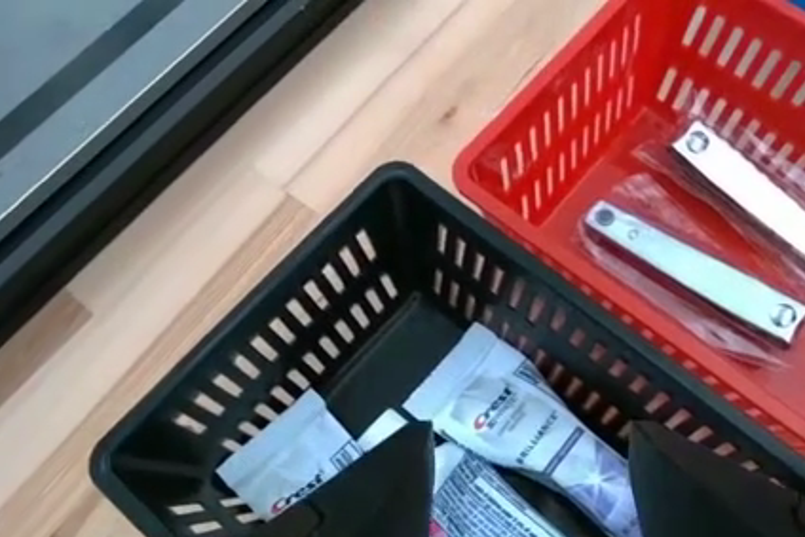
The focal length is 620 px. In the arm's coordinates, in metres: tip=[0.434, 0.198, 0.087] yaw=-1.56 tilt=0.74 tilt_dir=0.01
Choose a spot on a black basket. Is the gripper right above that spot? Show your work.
Black basket: at (405, 272)
Spot straight below the gripper: (515, 509)
Offset right in the image ≈ -0.034 m
Offset up in the image ≈ 0.073 m
Image right, in the arm's axes = (cos(yaw), sin(yaw)) = (cos(-1.56), sin(-1.56)) = (0.011, -1.000)
Image up, in the arm's axes = (-sin(yaw), cos(yaw)) = (1.000, 0.011)
Move = offset right × image right + offset up × image up = -0.034 × (0.011, -1.000) + 0.073 × (1.000, 0.011) = (0.073, 0.035) m
Target = tip + move = (0.434, 0.198) + (0.073, 0.035) = (0.507, 0.233) m
Distance to move = √(0.073² + 0.035²) = 0.081 m
Lined up (within 0.02 m)? 0.081 ≥ 0.02, so no
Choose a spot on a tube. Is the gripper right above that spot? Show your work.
Tube: at (494, 408)
Spot straight below the gripper: (515, 509)
Offset right in the image ≈ -0.006 m
Offset up in the image ≈ 0.029 m
Image right, in the arm's axes = (cos(yaw), sin(yaw)) = (cos(-1.56), sin(-1.56)) = (0.011, -1.000)
Image up, in the arm's axes = (-sin(yaw), cos(yaw)) = (1.000, 0.011)
Move = offset right × image right + offset up × image up = -0.006 × (0.011, -1.000) + 0.029 × (1.000, 0.011) = (0.029, 0.006) m
Target = tip + move = (0.434, 0.198) + (0.029, 0.006) = (0.463, 0.204) m
Distance to move = √(0.029² + 0.006²) = 0.030 m
Lined up (within 0.02 m)? 0.030 ≥ 0.02, so no
